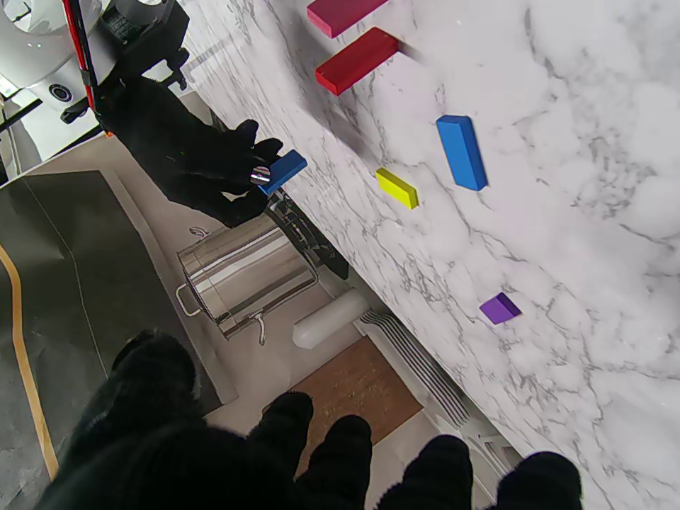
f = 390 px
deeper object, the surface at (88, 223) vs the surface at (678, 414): surface at (88, 223)
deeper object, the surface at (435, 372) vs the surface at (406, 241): surface at (435, 372)
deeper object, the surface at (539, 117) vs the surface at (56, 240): surface at (56, 240)
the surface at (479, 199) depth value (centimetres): 25
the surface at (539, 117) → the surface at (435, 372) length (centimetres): 59
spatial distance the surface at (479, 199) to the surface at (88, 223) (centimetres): 103
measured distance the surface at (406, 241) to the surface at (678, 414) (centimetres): 25
